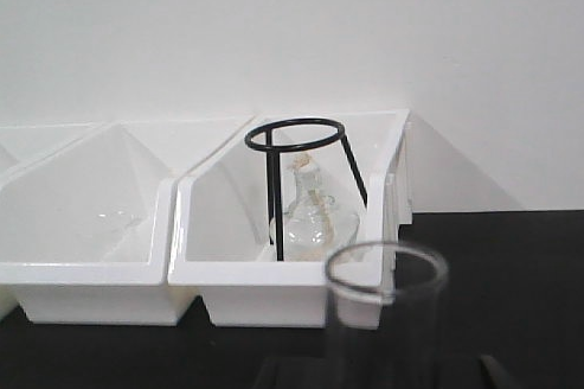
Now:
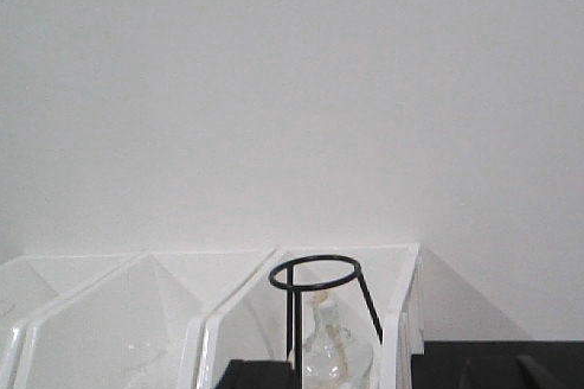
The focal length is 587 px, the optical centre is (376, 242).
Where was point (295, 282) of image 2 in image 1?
[274, 144]
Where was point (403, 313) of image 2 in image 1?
[389, 174]
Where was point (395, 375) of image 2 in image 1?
[381, 234]
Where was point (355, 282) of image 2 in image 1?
[338, 145]
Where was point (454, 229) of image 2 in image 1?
[446, 91]
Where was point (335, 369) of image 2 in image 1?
[319, 235]
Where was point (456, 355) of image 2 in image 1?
[445, 226]
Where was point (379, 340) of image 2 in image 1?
[364, 205]
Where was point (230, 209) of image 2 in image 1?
[201, 70]
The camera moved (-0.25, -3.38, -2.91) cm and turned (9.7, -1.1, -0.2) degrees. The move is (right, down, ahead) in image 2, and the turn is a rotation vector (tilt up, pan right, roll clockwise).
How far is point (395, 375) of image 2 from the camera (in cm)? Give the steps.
In image 1: (381, 234)
Lens distortion: small
Corrected for the turn = (381, 234) rotated by (-9.7, 1.1, 0.2) degrees = (392, 334)
Disparity in y = 334 - 375 = -41 px
Pixels from centre = 334 - 242 = 92 px
Depth = (focal length * move down - pixels from centre * move ahead) / disparity = (587 * (-3.38) - 92 * (-2.91)) / (-41) = (-1984.06 - (-267.72)) / (-41) = -1716.34 / (-41) = 41.9 cm
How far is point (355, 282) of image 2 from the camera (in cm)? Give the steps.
In image 1: (338, 145)
Lens distortion: small
Corrected for the turn = (338, 145) rotated by (-9.7, 1.1, 0.2) degrees = (350, 245)
Disparity in y = 245 - 282 = -37 px
Pixels from centre = 245 - 242 = 3 px
Depth = (focal length * move down - pixels from centre * move ahead) / disparity = (587 * (-3.38) - 3 * (-2.91)) / (-37) = (-1984.06 - (-8.73)) / (-37) = -1975.33 / (-37) = 53.4 cm
